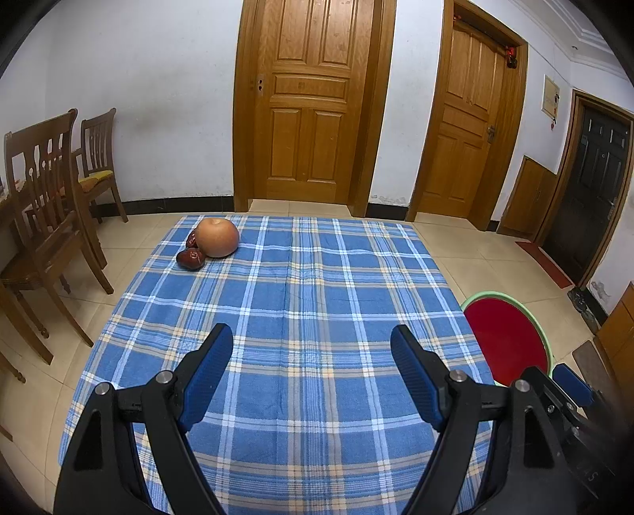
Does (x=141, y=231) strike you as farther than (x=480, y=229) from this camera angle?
No

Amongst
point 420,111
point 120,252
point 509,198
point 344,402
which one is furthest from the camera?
point 509,198

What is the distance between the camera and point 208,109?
1.24 m

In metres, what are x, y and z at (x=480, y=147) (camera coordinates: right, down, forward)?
(1.532, -1.060, 1.680)

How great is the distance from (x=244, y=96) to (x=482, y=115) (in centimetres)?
197.7

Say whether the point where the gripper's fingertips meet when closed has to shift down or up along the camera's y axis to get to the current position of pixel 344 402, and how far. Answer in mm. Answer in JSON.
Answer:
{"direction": "down", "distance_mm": 113}

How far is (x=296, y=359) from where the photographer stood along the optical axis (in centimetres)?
26.5

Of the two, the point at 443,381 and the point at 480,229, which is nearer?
the point at 443,381

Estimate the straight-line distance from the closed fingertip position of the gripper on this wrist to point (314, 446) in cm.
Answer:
15.0

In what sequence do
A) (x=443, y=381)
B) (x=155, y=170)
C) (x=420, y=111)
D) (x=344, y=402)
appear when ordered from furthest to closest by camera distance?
1. (x=155, y=170)
2. (x=420, y=111)
3. (x=344, y=402)
4. (x=443, y=381)

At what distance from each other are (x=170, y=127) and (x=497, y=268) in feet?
8.50

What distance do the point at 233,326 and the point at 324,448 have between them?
0.605 feet

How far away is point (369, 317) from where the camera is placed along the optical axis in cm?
32.4

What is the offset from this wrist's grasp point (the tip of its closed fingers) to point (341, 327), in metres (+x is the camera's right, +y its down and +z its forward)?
(0.036, 0.050, 0.178)

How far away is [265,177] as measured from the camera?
71.56 inches

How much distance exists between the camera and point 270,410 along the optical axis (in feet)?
0.69

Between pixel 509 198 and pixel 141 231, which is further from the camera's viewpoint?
pixel 509 198

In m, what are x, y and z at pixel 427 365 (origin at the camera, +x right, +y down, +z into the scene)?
(0.043, 0.039, 0.080)

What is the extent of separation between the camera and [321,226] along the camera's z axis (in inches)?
20.04

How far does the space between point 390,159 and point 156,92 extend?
173.2cm

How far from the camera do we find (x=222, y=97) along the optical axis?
47.55 inches

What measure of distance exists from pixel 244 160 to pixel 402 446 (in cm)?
173.5

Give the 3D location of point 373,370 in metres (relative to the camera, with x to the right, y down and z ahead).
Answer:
(0.069, 0.126, 0.259)

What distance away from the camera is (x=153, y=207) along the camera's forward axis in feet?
5.28

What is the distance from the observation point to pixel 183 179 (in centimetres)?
152.0

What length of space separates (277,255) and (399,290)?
212mm

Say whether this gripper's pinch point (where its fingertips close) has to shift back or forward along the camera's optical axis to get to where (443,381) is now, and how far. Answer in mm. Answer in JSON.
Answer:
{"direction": "back", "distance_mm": 60}
